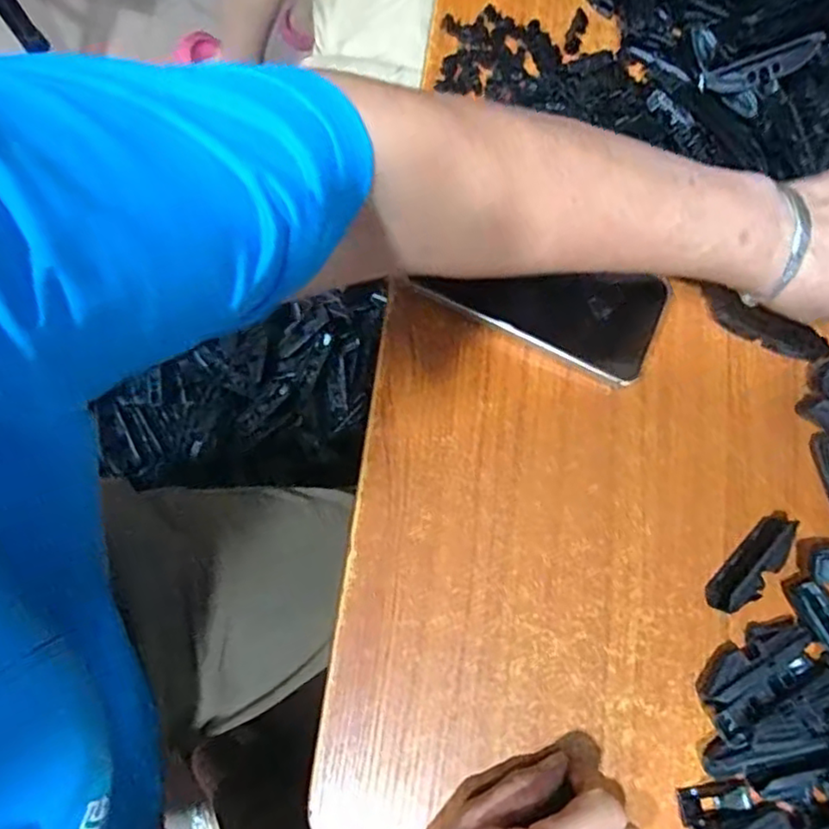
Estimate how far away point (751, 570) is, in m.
0.38
